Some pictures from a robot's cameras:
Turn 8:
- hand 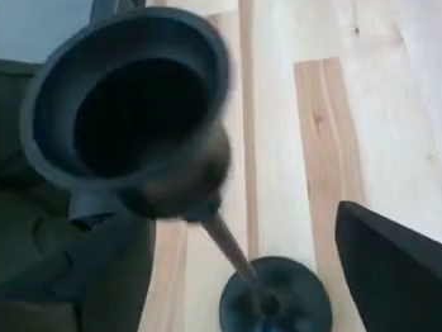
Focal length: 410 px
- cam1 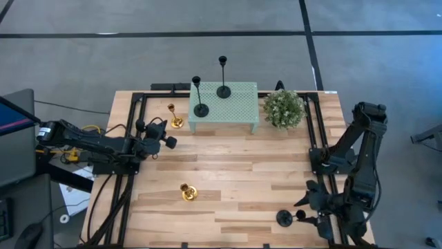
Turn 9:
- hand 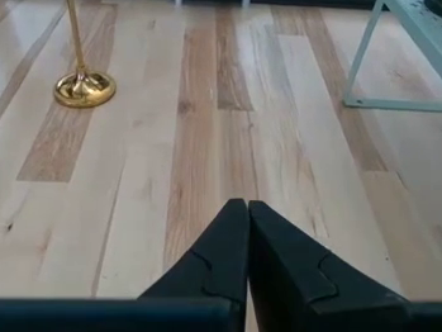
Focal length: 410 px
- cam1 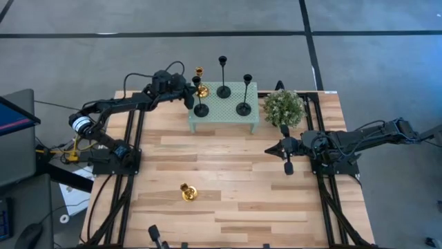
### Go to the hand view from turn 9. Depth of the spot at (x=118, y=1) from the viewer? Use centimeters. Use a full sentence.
The estimated depth of the spot at (x=118, y=1) from the camera is 61.7 cm.

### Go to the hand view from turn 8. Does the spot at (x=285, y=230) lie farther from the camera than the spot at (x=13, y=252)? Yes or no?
no

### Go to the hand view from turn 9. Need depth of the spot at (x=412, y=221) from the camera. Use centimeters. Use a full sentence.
The z-distance from the camera to the spot at (x=412, y=221) is 35.5 cm.

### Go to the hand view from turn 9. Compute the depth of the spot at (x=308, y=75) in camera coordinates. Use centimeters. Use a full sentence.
The camera is separated from the spot at (x=308, y=75) by 50.8 cm.

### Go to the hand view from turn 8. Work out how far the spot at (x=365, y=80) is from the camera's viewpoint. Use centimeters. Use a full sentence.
The estimated depth of the spot at (x=365, y=80) from the camera is 32.6 cm.

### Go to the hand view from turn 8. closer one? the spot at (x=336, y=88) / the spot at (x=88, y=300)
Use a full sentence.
For the spot at (x=336, y=88) versus the spot at (x=88, y=300), closer to the camera is the spot at (x=88, y=300).

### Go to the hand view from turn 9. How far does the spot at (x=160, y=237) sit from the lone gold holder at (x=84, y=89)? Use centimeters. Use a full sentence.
The 3D distance between the lone gold holder at (x=84, y=89) and the spot at (x=160, y=237) comes to 20.3 cm.

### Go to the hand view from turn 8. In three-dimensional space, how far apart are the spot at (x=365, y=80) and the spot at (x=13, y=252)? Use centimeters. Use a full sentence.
The spot at (x=365, y=80) and the spot at (x=13, y=252) are 51.5 cm apart.

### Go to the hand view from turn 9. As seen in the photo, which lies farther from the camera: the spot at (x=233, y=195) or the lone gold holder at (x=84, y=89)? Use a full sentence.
Comparing how far the spot at (x=233, y=195) and the lone gold holder at (x=84, y=89) are from the camera, the farther is the lone gold holder at (x=84, y=89).

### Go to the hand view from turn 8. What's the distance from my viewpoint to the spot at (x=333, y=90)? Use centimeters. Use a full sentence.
The image puts the spot at (x=333, y=90) at a depth of 32.8 cm.

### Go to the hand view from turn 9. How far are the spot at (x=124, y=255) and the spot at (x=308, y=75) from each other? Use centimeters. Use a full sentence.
The distance from the spot at (x=124, y=255) to the spot at (x=308, y=75) is 32.3 cm.

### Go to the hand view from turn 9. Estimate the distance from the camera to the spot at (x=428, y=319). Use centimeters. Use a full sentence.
The spot at (x=428, y=319) lies at roughly 3.6 cm from the camera.

